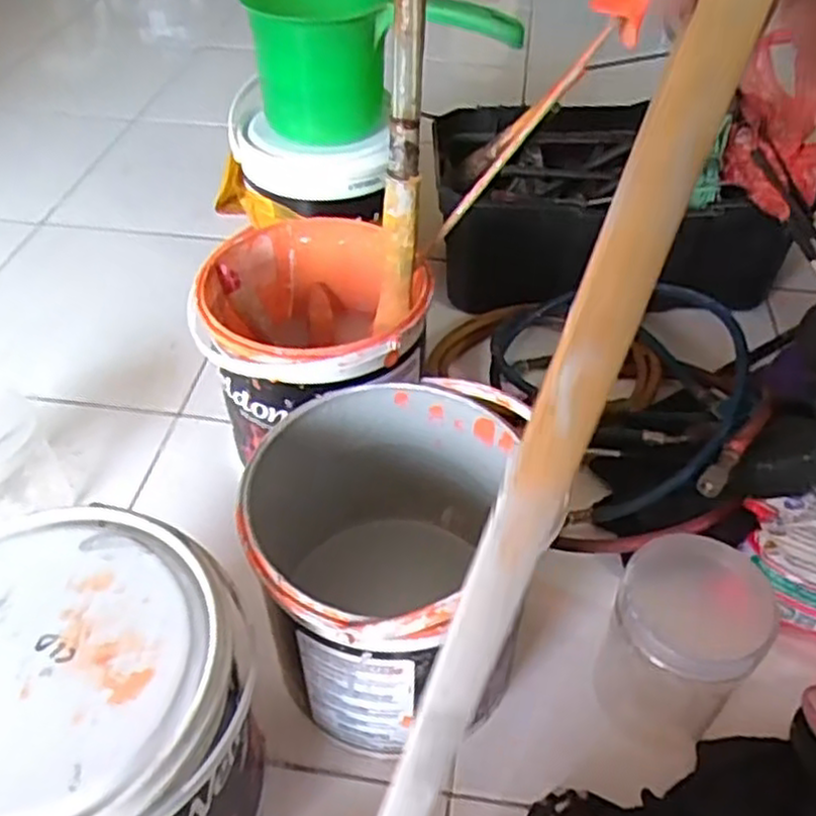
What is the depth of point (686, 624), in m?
0.452
